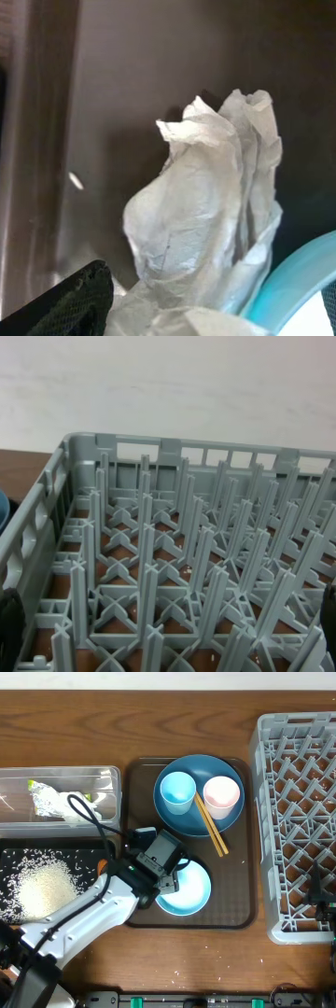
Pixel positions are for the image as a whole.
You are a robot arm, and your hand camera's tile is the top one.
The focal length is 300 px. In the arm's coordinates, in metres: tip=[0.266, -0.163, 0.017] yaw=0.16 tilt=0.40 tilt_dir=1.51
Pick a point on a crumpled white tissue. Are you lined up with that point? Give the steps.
Crumpled white tissue: at (203, 215)
Going straight down, the gripper lands at: (211, 275)
Error right in the image ≈ -0.001 m
Error up in the image ≈ 0.018 m
Image right, in the arm's axes = (cos(yaw), sin(yaw)) = (cos(0.16), sin(0.16)) = (0.987, 0.159)
Image up, in the arm's axes = (-sin(yaw), cos(yaw)) = (-0.159, 0.987)
Move = error right * image right + error up * image up = -0.001 * (0.987, 0.159) + 0.018 * (-0.159, 0.987) = (-0.004, 0.018) m
Goal = tip + move = (0.266, -0.163) + (-0.004, 0.018) = (0.262, -0.145) m
Distance to move = sqrt((-0.004)^2 + 0.018^2) = 0.018 m
Lined up (within 0.02 m)? 0.018 < 0.02, so yes
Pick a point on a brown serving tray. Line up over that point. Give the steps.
Brown serving tray: at (148, 75)
Going straight down, the gripper lands at: (211, 275)
Error right in the image ≈ -0.022 m
Error up in the image ≈ 0.067 m
Image right, in the arm's axes = (cos(yaw), sin(yaw)) = (cos(0.16), sin(0.16)) = (0.987, 0.159)
Image up, in the arm's axes = (-sin(yaw), cos(yaw)) = (-0.159, 0.987)
Move = error right * image right + error up * image up = -0.022 * (0.987, 0.159) + 0.067 * (-0.159, 0.987) = (-0.032, 0.063) m
Goal = tip + move = (0.266, -0.163) + (-0.032, 0.063) = (0.234, -0.100) m
Distance to move = sqrt((-0.032)^2 + 0.063^2) = 0.071 m
Lined up before the move (within 0.02 m)? 0.071 >= 0.02, so no
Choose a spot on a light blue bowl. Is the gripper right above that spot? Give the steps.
Light blue bowl: at (333, 252)
Going straight down, the gripper lands at: (211, 275)
Error right in the image ≈ 0.040 m
Error up in the image ≈ 0.007 m
Image right, in the arm's axes = (cos(yaw), sin(yaw)) = (cos(0.16), sin(0.16)) = (0.987, 0.159)
Image up, in the arm's axes = (-sin(yaw), cos(yaw)) = (-0.159, 0.987)
Move = error right * image right + error up * image up = 0.040 * (0.987, 0.159) + 0.007 * (-0.159, 0.987) = (0.038, 0.013) m
Goal = tip + move = (0.266, -0.163) + (0.038, 0.013) = (0.304, -0.150) m
Distance to move = sqrt(0.038^2 + 0.013^2) = 0.040 m
Lined up (within 0.02 m)? 0.040 >= 0.02, so no
